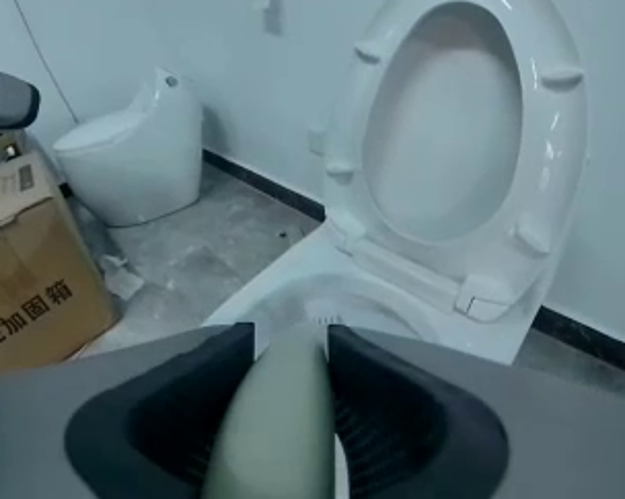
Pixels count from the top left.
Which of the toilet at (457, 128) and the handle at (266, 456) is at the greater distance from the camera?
the toilet
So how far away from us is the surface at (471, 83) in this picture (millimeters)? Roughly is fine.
354 millimeters
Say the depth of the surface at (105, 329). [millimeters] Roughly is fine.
873 millimeters
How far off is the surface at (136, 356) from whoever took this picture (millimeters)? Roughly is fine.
84 millimeters
